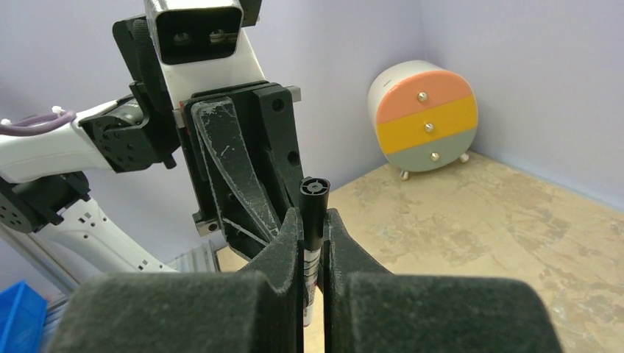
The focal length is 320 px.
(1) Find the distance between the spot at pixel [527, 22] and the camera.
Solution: Approx. 23.2 inches
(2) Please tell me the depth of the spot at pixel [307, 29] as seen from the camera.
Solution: Approx. 28.8 inches
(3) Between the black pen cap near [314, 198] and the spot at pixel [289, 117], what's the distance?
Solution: Approx. 3.3 inches
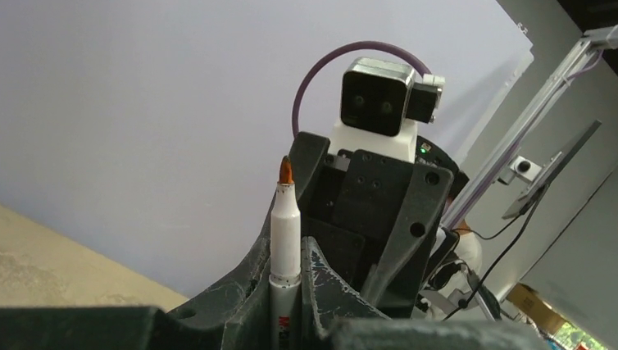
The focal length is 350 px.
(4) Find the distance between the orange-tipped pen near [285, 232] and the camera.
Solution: Approx. 3.9 inches
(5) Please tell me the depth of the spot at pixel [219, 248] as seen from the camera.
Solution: Approx. 29.5 inches
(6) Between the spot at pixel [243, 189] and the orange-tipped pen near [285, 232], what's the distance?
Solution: Approx. 25.3 inches
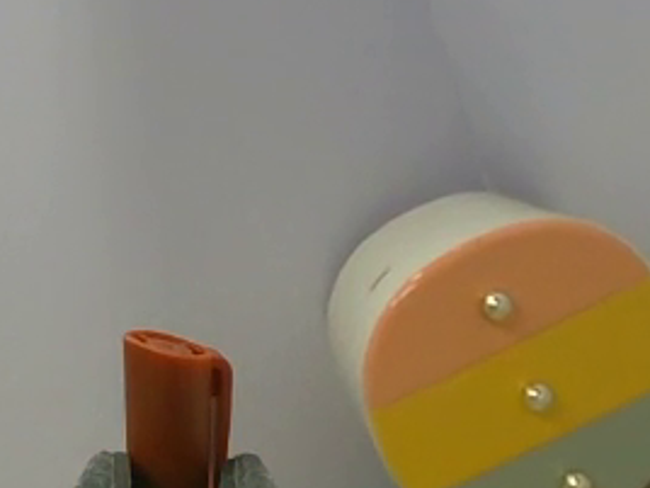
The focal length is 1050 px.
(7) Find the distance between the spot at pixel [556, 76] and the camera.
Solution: Approx. 33.4 inches
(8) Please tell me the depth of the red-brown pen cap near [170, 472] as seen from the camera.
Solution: Approx. 5.5 inches
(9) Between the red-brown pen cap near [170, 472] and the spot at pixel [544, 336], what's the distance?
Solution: Approx. 25.2 inches
